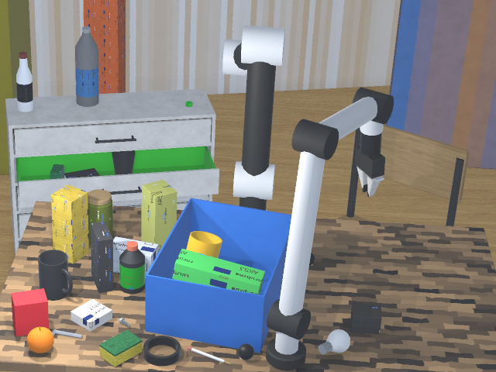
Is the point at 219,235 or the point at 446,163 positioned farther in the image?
the point at 446,163

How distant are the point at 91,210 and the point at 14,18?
208.1 cm

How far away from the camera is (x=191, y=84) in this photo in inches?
241.26

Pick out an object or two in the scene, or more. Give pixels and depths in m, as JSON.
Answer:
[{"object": "mug", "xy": [54, 274], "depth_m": 2.993}, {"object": "box", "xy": [101, 256], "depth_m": 3.019}]

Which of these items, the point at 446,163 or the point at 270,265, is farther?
the point at 446,163

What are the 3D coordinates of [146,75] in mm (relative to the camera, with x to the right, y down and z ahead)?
(-527, -575, 6044)

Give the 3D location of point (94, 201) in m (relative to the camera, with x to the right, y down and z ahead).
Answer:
(-0.424, 0.044, 3.203)

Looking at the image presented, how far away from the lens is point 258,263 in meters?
3.228

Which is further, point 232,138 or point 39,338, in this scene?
point 232,138

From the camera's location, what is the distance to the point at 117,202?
4.608 metres

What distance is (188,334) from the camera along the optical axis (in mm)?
2908

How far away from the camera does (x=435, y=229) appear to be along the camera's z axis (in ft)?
11.311

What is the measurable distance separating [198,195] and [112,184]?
0.449 meters

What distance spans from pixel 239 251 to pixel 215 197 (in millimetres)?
2009

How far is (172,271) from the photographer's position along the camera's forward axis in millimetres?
3105

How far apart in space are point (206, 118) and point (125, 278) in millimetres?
1608

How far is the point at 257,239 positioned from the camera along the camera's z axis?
10.500 feet

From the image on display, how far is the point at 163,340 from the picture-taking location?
288.3 centimetres
